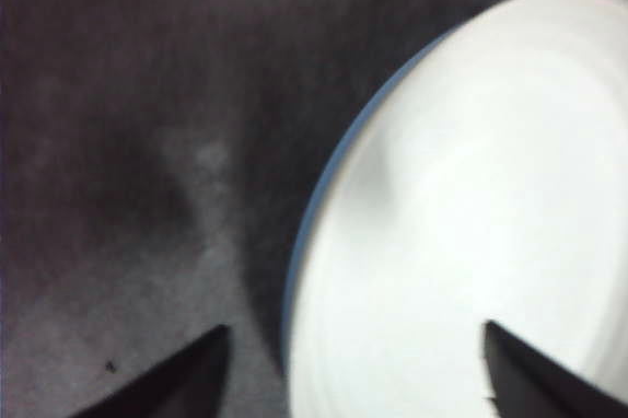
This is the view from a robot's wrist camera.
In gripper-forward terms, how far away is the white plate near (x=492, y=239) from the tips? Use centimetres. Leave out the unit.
6.0
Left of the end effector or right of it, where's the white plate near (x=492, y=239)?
right
